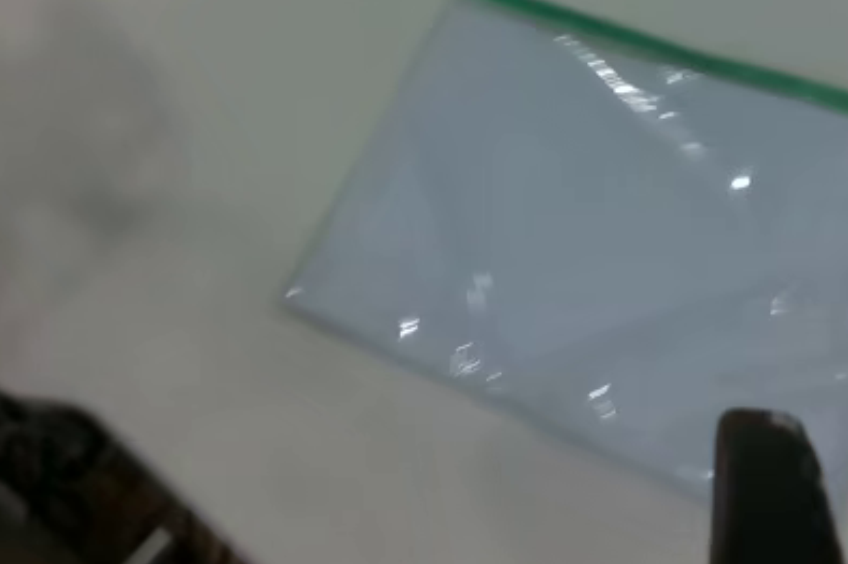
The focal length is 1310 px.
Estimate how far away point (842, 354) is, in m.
0.655
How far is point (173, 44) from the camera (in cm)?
81.1
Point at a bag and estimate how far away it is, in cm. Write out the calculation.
Pixel: (644, 229)
Endpoints: (552, 429), (707, 55)
Size in pixels = √((707 − 552)² + (429 − 55)²) = 405 px
Physical size ≈ 22.8 cm
Distance = focal length × physical size ÷ size in pixels = 1310 × 22.8 ÷ 405 = 73.7 cm
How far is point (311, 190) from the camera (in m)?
0.750
